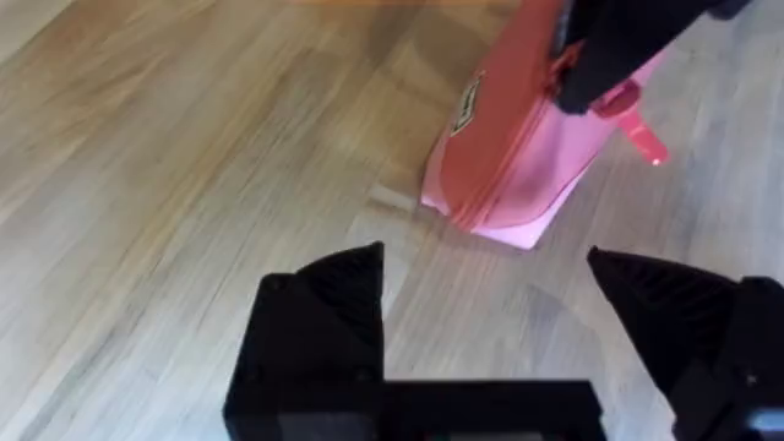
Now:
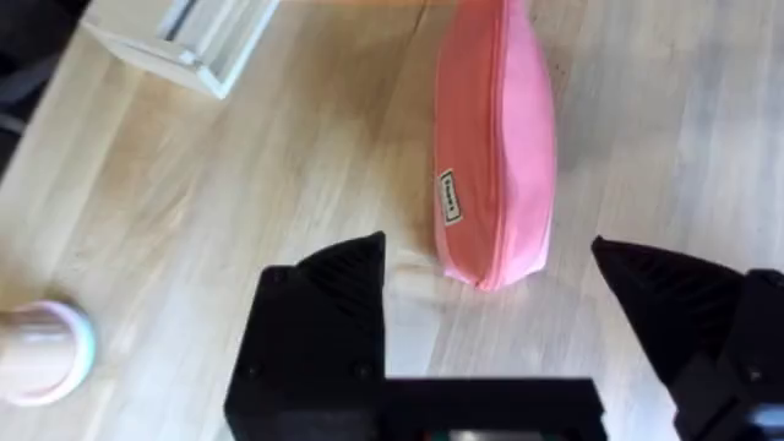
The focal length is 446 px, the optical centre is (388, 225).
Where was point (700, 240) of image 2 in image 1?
[705, 240]
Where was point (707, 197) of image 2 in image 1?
[715, 198]
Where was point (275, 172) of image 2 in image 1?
[243, 74]
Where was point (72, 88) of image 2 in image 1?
out of view
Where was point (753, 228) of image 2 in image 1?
[761, 238]
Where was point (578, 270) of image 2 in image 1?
[573, 247]
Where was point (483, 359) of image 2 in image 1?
[450, 328]
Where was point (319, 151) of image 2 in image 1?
[301, 64]
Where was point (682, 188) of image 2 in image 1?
[691, 183]
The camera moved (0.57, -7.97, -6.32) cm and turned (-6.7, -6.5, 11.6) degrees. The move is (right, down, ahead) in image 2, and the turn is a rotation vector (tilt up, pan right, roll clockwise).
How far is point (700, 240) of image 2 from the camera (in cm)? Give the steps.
In image 1: (705, 240)
Lens distortion: small
Without the rotation = (705, 240) rotated by (6.7, 6.5, -11.6) degrees = (783, 110)
Shift in y = 110 - 240 = -130 px
Pixels from centre = 110 - 225 = -115 px
Depth = (focal length * move down - pixels from centre * move ahead) / shift = (446 * (-7.97) - (-115) * (-6.32)) / (-130) = (-3554.62 - 726.8) / (-130) = -4281.42 / (-130) = 32.9 cm
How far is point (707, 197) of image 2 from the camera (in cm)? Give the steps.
In image 1: (715, 198)
Lens distortion: small
Without the rotation = (715, 198) rotated by (6.7, 6.5, -11.6) degrees = (790, 61)
Shift in y = 61 - 197 = -136 px
Pixels from centre = 61 - 225 = -164 px
Depth = (focal length * move down - pixels from centre * move ahead) / shift = (446 * (-7.97) - (-164) * (-6.32)) / (-136) = (-3554.62 - 1036.48) / (-136) = -4591.1 / (-136) = 33.8 cm
